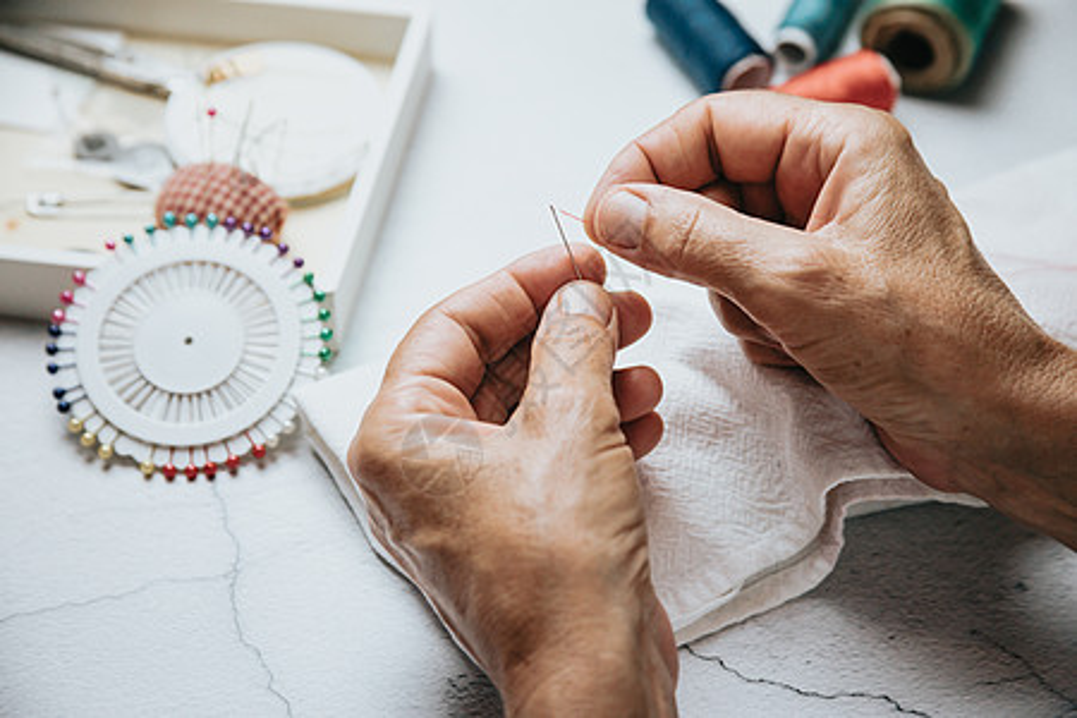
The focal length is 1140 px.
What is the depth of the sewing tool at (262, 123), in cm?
42.2
